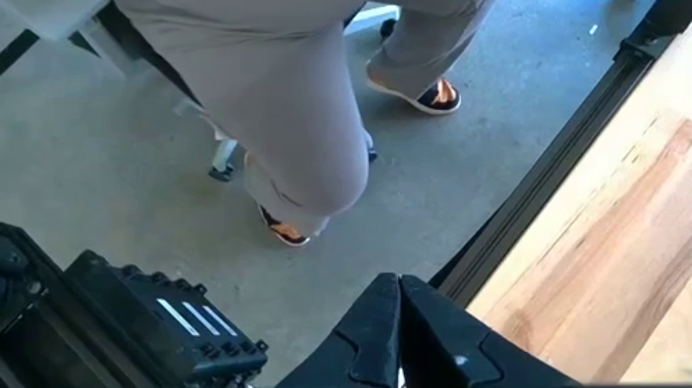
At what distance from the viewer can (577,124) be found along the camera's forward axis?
307 millimetres

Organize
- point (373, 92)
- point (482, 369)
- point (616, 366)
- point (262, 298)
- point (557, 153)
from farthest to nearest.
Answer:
point (373, 92)
point (262, 298)
point (557, 153)
point (616, 366)
point (482, 369)

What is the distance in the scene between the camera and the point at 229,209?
1.222 metres

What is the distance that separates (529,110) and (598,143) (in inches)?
38.39

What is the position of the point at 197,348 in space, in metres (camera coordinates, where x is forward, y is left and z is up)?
(0.296, 0.098, -0.102)

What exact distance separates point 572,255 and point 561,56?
3.728ft

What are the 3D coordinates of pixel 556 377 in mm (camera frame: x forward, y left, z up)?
(58, -28, -25)

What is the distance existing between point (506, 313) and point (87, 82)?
1513 mm

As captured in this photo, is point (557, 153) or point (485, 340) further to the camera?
point (557, 153)

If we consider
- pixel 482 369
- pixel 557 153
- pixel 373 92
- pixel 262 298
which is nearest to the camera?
pixel 482 369

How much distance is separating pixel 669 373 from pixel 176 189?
1.209 meters

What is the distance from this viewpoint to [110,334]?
10.90 inches

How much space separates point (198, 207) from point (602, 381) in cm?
112.6

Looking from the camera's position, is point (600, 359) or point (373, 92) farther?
point (373, 92)

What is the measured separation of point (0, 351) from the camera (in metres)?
0.281

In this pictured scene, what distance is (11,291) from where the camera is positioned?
0.280m

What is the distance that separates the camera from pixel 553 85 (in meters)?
1.213

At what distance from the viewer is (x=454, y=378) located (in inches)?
2.42

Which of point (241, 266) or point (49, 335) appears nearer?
point (49, 335)

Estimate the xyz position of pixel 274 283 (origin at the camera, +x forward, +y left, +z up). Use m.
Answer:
(1.144, 0.179, -0.227)

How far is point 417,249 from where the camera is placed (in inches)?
44.41

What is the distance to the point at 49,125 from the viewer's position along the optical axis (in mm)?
1389

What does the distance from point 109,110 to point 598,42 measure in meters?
1.419
